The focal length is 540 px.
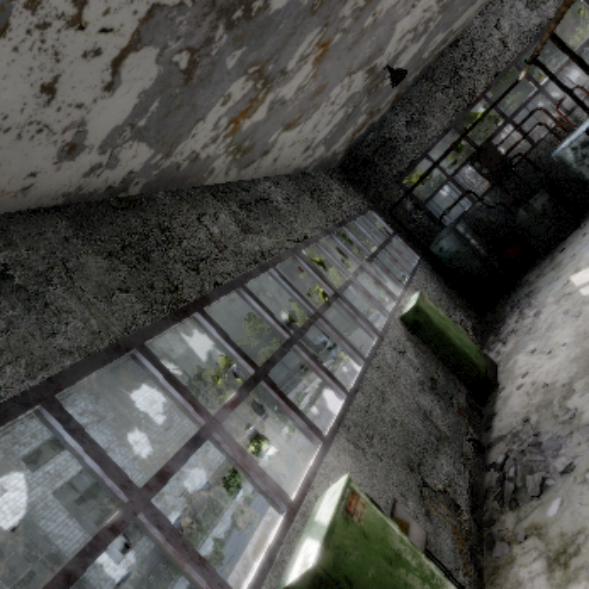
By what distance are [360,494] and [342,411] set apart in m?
1.98

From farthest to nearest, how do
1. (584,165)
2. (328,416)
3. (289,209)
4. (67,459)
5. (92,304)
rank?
(67,459), (328,416), (584,165), (289,209), (92,304)

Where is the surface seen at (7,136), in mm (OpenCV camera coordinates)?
(-2504, -1405, 4807)

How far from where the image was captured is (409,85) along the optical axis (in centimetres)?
1704

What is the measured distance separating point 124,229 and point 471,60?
14172mm

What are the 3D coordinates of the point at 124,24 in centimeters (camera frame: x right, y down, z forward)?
(-150, -241, 472)

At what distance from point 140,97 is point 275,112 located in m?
4.04

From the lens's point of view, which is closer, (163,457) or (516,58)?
(516,58)

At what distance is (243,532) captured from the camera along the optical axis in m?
21.3

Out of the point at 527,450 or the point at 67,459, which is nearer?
the point at 527,450

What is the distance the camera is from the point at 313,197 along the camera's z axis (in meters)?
14.0

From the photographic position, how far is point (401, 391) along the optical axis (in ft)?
30.6

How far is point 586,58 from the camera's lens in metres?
10.3

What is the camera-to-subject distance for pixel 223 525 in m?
26.0

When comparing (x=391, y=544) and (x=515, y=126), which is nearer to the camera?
(x=391, y=544)

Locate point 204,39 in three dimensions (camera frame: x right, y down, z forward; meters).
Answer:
(-0.99, -2.84, 5.86)

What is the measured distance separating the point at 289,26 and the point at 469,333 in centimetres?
1050

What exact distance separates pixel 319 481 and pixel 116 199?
14.6ft

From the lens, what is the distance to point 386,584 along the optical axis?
505 cm

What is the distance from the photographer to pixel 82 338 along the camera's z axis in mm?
5286

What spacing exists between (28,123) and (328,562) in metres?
4.62

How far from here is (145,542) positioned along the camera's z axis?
106ft

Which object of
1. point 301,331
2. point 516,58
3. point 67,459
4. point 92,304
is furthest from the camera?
point 67,459
